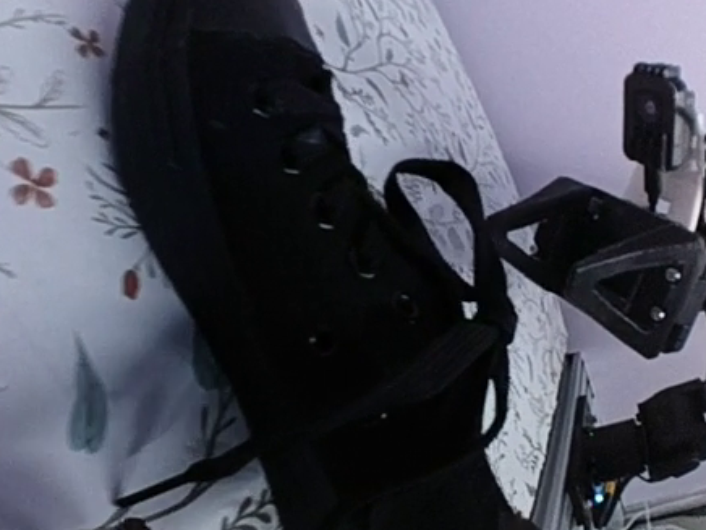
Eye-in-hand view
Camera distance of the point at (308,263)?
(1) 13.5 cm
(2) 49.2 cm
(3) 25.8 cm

1

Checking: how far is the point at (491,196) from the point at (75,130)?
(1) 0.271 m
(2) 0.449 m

2

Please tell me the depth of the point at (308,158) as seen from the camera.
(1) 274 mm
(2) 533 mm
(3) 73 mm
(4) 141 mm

4

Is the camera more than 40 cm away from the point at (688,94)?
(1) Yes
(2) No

2

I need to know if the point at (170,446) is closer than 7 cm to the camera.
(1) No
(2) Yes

1

